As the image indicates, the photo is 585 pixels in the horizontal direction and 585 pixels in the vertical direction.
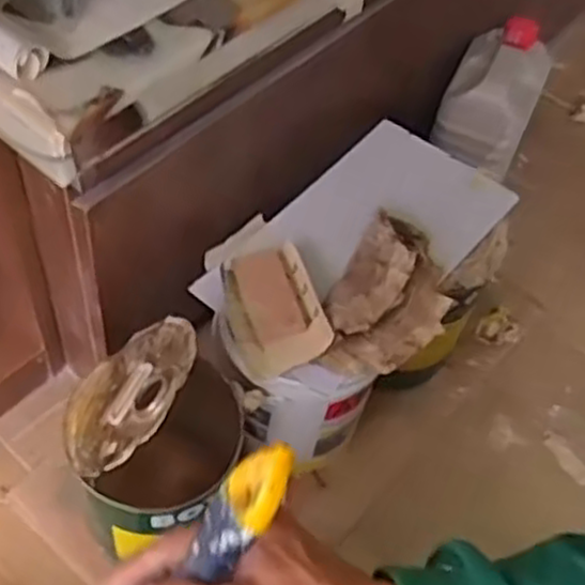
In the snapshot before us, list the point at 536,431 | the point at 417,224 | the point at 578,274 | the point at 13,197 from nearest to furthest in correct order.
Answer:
the point at 13,197 < the point at 417,224 < the point at 536,431 < the point at 578,274

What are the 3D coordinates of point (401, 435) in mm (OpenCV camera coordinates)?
(124, 166, 943)

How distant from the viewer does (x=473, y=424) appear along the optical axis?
0.97 metres

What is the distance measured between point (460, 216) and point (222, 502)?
22.98 inches

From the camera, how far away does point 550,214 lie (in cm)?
123.0

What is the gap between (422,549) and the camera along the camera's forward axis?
0.88 meters

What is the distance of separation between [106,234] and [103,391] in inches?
5.65

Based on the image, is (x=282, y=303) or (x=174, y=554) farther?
(x=282, y=303)

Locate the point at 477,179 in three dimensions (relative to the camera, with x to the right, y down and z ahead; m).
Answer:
(0.194, -0.120, 0.891)

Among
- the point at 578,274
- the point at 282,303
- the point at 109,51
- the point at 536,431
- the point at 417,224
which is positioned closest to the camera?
the point at 109,51

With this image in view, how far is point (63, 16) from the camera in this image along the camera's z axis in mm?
631

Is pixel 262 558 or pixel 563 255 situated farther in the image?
pixel 563 255

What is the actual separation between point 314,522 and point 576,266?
550 millimetres

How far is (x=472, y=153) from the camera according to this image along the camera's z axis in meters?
1.08

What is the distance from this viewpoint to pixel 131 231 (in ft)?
2.45

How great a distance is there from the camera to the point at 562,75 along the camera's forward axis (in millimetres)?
1388

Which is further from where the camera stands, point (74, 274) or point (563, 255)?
point (563, 255)

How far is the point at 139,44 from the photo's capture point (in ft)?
2.15

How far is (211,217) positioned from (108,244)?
0.603ft

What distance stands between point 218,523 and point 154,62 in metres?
0.41

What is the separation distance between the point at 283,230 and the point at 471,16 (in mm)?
1238

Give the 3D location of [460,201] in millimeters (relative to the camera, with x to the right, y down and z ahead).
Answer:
(173, -94, 873)

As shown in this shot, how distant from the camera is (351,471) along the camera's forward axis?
3.002 ft
